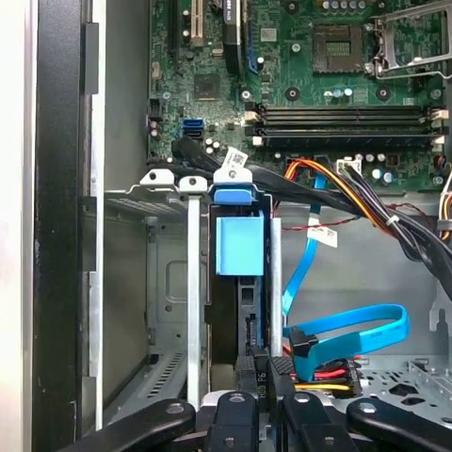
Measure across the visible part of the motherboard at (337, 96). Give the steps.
Real size ≈ 24.2 cm
Edges: (151, 96), (443, 96)
Size in pixels = 443 - 151 = 292 px
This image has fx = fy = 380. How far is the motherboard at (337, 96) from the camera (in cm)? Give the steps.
Depth = focal length × real size / size in pixels = 380 × 24.2 / 292 = 31.5 cm
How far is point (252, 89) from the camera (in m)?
0.31
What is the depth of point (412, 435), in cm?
8.9
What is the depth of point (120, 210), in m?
0.24
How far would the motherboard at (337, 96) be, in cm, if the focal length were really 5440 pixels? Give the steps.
Depth = focal length × real size / size in pixels = 5440 × 24.2 / 292 = 450.8 cm
